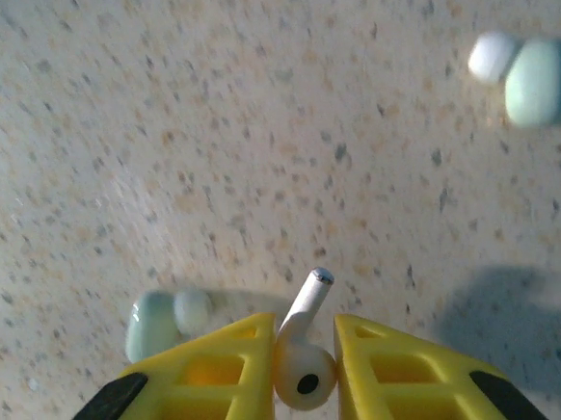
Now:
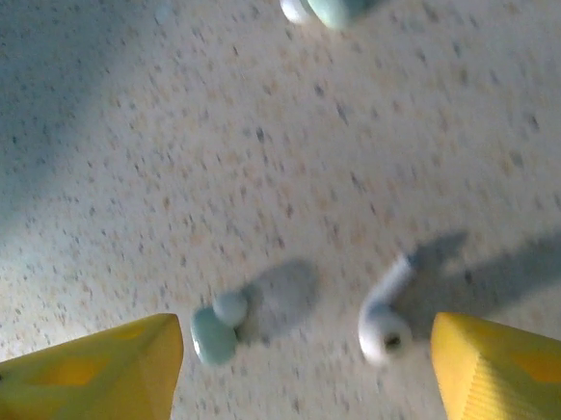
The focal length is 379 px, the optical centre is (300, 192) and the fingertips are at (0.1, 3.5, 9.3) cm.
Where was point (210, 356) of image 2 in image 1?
[144, 347]
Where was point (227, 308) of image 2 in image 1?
[191, 311]
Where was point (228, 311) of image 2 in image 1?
[191, 315]
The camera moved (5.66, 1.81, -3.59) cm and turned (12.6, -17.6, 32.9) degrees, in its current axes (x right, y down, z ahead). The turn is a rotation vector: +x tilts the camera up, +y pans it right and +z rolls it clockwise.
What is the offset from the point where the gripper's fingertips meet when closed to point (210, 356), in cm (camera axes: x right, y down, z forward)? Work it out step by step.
Same point in image 1: (144, 347)
Lens distortion: small
Corrected for the turn = (144, 347) rotated by (-12.6, 17.6, -32.9) degrees = (392, 478)
Shift in x = 392 − 210 = 182 px
Pixels from centre = 392 − 300 = 92 px
Depth = (focal length × move right − pixels from centre × move ahead) / shift = (379 × 5.66 − 92 × (-3.59)) / 182 = (2145.14 − (-330.28)) / 182 = 2475.42 / 182 = 13.6 cm
Right of the camera = (x − centre x) × depth / focal length = (210 − 300) × 13.6 / 379 = -3.2 cm
Down from the camera = (y − centre y) × depth / focal length = (356 − 192) × 13.6 / 379 = 5.9 cm
From the fingertips = (right, down, depth) − fingertips = (-3.2, 5.9, 13.6) − (0.1, 3.5, 9.3) = (-3.3, 2.4, 4.3) cm
Is that point where the fingertips would close? no
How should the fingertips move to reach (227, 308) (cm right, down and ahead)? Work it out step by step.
Same point in image 1: (191, 311)
Lens distortion: small
Corrected for the turn = (191, 311) rotated by (-12.6, 17.6, -32.9) degrees = (414, 417)
Shift in x = 414 − 227 = 187 px
Pixels from centre = 414 − 300 = 114 px
Depth = (focal length × move right − pixels from centre × move ahead) / shift = (379 × 5.66 − 114 × (-3.59)) / 187 = (2145.14 − (-409.26)) / 187 = 2554.4 / 187 = 13.7 cm
Right of the camera = (x − centre x) × depth / focal length = (227 − 300) × 13.7 / 379 = -2.6 cm
Down from the camera = (y − centre y) × depth / focal length = (308 − 192) × 13.7 / 379 = 4.2 cm
From the fingertips = (right, down, depth) − fingertips = (-2.6, 4.2, 13.7) − (0.1, 3.5, 9.3) = (-2.7, 0.7, 4.4) cm
Is that point where the fingertips would close? no
